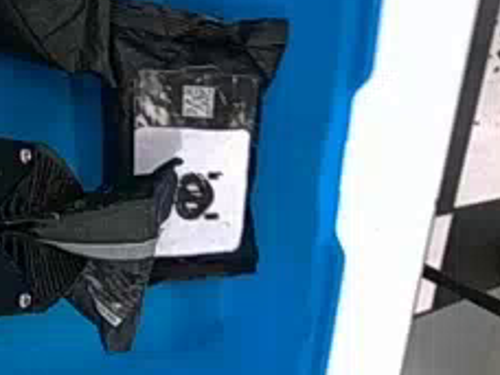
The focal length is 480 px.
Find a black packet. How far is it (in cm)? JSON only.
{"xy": [196, 62], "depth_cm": 21.2}
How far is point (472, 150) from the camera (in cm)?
170.9
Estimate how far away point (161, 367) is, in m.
0.293
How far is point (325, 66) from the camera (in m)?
0.215
